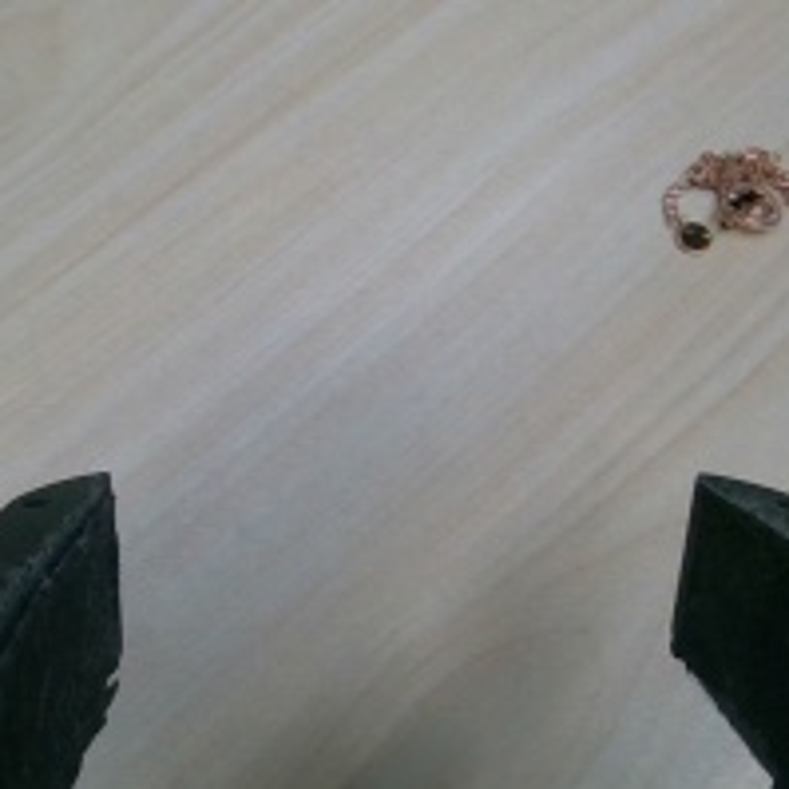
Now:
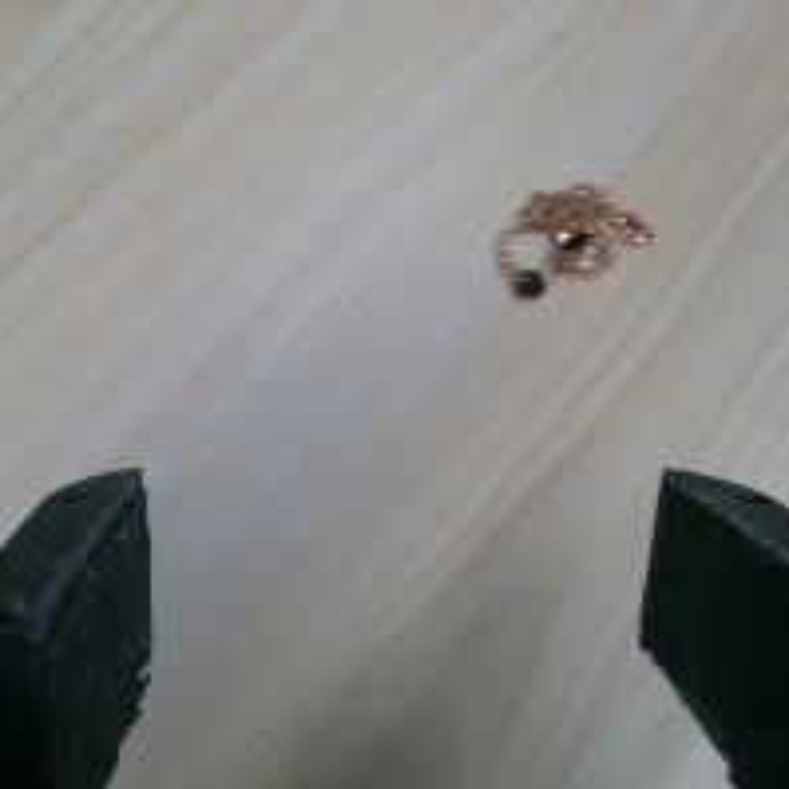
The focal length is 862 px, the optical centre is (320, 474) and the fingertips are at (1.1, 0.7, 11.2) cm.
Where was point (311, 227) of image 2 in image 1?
[483, 166]
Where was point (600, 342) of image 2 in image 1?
[762, 297]
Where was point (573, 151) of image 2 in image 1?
[744, 118]
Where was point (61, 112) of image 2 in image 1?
[249, 38]
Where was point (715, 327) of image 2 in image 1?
out of view
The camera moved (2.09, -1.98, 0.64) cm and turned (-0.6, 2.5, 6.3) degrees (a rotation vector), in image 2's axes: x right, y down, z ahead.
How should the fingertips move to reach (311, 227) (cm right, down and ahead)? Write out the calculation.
In image 1: (483, 166)
Lens distortion: small
Without the rotation = (483, 166) rotated by (0.6, -2.5, -6.3) degrees = (410, 144)
Disparity in x = 410 - 311 = 99 px
Pixels from centre = 410 - 320 = 90 px
Depth = (focal length × move right - pixels from centre × move ahead) / disparity = (862 × 2.09 - 90 × 0.64) / 99 = (1801.58 - 57.6) / 99 = 1743.98 / 99 = 17.6 cm
Right of the camera = (x - centre x) × depth / focal length = (311 - 320) × 17.6 / 862 = -0.2 cm
Down from the camera = (y - centre y) × depth / focal length = (227 - 474) × 17.6 / 862 = -5.0 cm
From the fingertips = (right, down, depth) - fingertips = (-0.2, -5.0, 17.6) - (1.1, 0.7, 11.2) = (-1.3, -5.7, 6.4) cm
Between the fingers? no
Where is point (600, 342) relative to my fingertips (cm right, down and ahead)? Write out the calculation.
In image 1: (762, 297)
Lens distortion: small
Without the rotation = (762, 297) rotated by (0.6, -2.5, -6.3) degrees = (695, 247)
Disparity in x = 695 - 600 = 95 px
Pixels from centre = 695 - 320 = 375 px
Depth = (focal length × move right - pixels from centre × move ahead) / disparity = (862 × 2.09 - 375 × 0.64) / 95 = (1801.58 - 240) / 95 = 1561.58 / 95 = 16.4 cm
Right of the camera = (x - centre x) × depth / focal length = (600 - 320) × 16.4 / 862 = 5.3 cm
Down from the camera = (y - centre y) × depth / focal length = (342 - 474) × 16.4 / 862 = -2.5 cm
From the fingertips = (right, down, depth) - fingertips = (5.3, -2.5, 16.4) - (1.1, 0.7, 11.2) = (4.2, -3.2, 5.2) cm
Between the fingers? no
